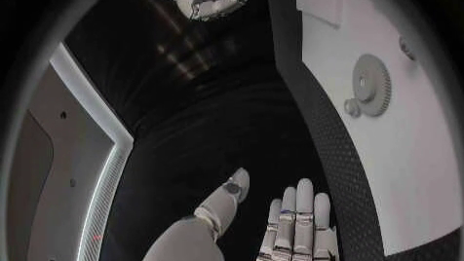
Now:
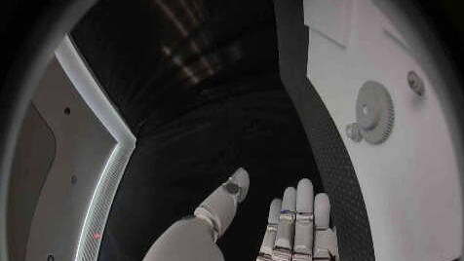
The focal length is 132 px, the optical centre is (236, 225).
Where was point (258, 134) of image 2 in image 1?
[256, 126]
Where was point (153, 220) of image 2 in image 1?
[153, 218]
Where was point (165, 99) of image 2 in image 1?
[161, 97]
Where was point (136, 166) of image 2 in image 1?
[135, 165]
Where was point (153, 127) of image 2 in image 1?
[150, 125]
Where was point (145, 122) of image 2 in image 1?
[141, 121]
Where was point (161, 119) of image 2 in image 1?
[158, 117]
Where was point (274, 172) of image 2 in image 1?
[273, 163]
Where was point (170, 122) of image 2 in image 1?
[166, 119]
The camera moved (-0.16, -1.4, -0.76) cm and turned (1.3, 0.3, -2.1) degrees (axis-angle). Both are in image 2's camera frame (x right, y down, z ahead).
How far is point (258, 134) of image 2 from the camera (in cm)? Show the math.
Same point in image 1: (256, 126)
Lens distortion: too large to triangulate
Depth ≈ 74.9 cm
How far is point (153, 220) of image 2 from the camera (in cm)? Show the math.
Same point in image 1: (153, 218)
Lens distortion: too large to triangulate
Depth ≈ 81.5 cm
